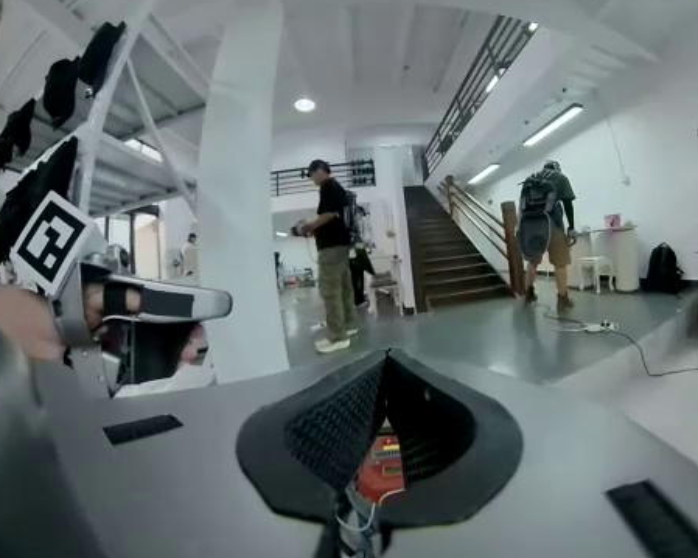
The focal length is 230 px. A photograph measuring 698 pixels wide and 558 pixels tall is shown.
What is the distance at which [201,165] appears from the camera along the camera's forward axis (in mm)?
787

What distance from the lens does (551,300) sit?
2.073 m

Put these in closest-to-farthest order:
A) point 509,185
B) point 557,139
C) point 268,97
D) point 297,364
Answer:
point 268,97
point 297,364
point 557,139
point 509,185

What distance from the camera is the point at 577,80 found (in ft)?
4.251

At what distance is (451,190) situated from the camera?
14.563ft

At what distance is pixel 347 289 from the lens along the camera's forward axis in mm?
2213

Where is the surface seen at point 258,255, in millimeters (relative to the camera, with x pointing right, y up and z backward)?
(-352, 84, -898)

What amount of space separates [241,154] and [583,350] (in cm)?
207.0

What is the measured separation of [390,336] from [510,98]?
2.992 meters

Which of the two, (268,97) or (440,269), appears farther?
(440,269)

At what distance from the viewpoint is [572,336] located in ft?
4.008

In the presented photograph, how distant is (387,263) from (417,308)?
70.2 centimetres

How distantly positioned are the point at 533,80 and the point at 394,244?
99.79 inches

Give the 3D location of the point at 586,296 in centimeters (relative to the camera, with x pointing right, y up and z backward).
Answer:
(262.1, -31.4, -185.6)

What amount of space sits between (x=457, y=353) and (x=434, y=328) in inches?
22.67

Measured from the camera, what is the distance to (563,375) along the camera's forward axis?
0.903m

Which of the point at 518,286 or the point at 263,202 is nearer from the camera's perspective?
the point at 263,202

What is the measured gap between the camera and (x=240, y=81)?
29.48 inches

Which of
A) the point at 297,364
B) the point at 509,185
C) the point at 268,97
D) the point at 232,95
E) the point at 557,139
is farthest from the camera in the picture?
the point at 509,185

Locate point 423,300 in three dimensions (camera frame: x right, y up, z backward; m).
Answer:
(0.879, -0.275, -2.714)

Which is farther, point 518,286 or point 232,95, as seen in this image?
point 518,286

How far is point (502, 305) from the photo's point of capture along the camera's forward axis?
7.780ft

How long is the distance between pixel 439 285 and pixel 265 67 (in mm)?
2925
